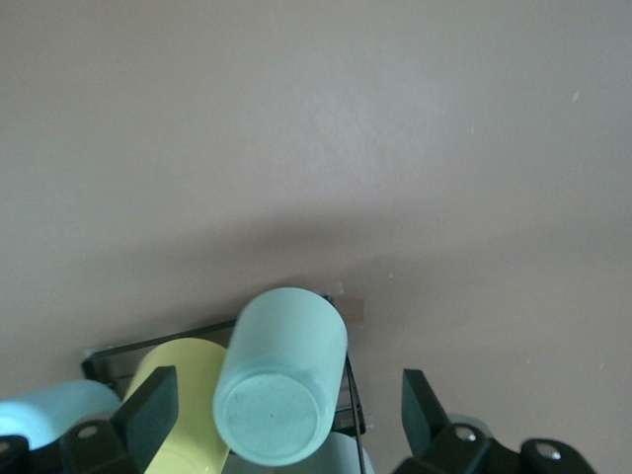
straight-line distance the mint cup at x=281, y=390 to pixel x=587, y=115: 13 in
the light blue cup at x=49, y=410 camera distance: 8 in
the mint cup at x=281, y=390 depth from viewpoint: 7 in
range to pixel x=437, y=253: 13 in
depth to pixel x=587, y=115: 12 in
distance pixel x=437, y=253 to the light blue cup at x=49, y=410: 11 in
